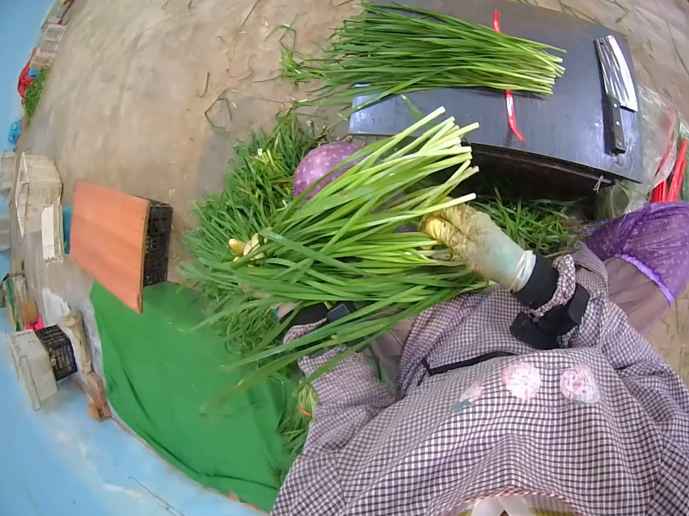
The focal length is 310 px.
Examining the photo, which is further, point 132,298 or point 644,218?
point 132,298

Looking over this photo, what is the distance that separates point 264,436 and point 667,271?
130.5 cm

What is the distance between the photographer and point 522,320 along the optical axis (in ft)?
1.067

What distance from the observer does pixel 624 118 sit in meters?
0.370

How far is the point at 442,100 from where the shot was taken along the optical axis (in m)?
0.494

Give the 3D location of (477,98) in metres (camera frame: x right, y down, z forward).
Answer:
(0.232, -0.297, 0.473)

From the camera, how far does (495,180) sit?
2.177ft

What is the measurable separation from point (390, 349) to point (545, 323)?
236 millimetres

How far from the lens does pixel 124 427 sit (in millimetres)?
1348

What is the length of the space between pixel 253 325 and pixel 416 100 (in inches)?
24.03

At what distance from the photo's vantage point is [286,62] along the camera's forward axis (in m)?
0.878

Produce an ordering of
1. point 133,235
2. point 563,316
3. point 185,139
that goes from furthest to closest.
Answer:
point 185,139 → point 133,235 → point 563,316

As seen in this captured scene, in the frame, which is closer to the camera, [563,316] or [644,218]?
[563,316]

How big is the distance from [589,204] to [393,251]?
0.655 m

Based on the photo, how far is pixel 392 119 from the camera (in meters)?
0.524

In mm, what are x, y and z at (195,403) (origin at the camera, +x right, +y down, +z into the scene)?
(-661, 608, 1117)

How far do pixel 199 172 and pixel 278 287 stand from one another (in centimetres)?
85.7

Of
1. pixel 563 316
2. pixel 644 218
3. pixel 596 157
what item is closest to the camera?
pixel 563 316

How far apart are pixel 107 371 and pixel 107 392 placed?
0.173 meters

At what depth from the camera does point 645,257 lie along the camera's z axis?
30.0cm

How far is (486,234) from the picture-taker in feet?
1.010

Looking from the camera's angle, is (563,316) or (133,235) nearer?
(563,316)

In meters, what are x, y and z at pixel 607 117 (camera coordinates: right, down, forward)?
(0.484, -0.281, 0.380)
